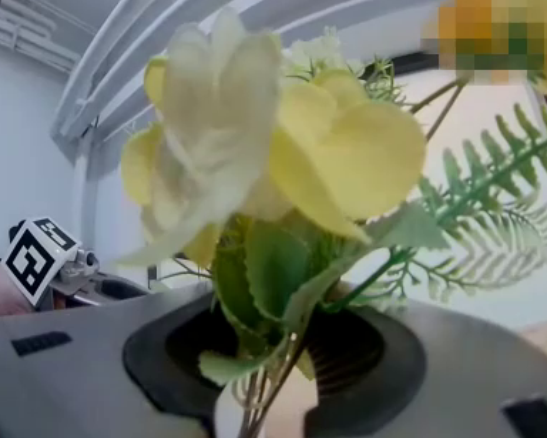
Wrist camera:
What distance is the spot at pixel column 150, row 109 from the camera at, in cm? 130.0 centimeters, roughly.
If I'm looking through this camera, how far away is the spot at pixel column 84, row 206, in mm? The camera is 1643 millimeters from the spot at pixel column 84, row 206.
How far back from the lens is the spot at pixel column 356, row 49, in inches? It's 26.3 inches away.
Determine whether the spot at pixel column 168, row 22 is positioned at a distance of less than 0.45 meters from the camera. nope
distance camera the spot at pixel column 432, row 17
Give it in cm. Approximately 45.0 centimeters.
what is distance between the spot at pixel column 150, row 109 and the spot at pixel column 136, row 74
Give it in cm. They're about 36.8 centimeters apart.
